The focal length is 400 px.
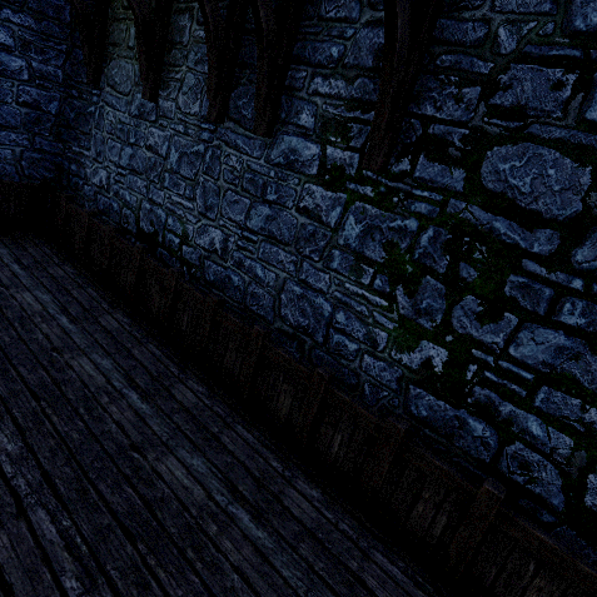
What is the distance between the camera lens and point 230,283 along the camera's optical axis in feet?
18.6

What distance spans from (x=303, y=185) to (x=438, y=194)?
5.46 ft

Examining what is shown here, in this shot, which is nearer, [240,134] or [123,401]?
[123,401]

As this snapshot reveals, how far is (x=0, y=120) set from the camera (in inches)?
304

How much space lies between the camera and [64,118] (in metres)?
8.25

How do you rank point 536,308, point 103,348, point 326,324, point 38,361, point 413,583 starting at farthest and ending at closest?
point 103,348, point 38,361, point 326,324, point 413,583, point 536,308

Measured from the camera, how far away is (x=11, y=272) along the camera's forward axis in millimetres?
6885

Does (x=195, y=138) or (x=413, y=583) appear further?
(x=195, y=138)

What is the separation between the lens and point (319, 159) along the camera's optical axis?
4.52 meters

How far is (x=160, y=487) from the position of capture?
3.75 metres

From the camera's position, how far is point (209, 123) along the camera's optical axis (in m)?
5.71

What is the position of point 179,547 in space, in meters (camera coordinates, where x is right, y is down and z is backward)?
(-0.94, 1.98, -3.28)

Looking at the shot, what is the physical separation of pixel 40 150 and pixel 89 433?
674 centimetres

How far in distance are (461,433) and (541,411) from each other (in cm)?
75

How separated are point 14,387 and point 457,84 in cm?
534

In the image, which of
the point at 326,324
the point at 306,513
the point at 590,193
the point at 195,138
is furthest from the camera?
the point at 195,138

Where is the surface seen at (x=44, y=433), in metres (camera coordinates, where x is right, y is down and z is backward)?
(-2.40, 1.28, -3.99)

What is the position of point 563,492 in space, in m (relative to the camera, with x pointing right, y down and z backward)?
(2.19, 1.59, -3.18)

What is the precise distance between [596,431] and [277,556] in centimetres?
277

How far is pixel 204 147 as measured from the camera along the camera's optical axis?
5.82 m

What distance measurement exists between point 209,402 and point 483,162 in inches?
159

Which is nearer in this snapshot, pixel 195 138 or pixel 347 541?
pixel 347 541

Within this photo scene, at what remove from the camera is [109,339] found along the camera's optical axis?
5772 millimetres
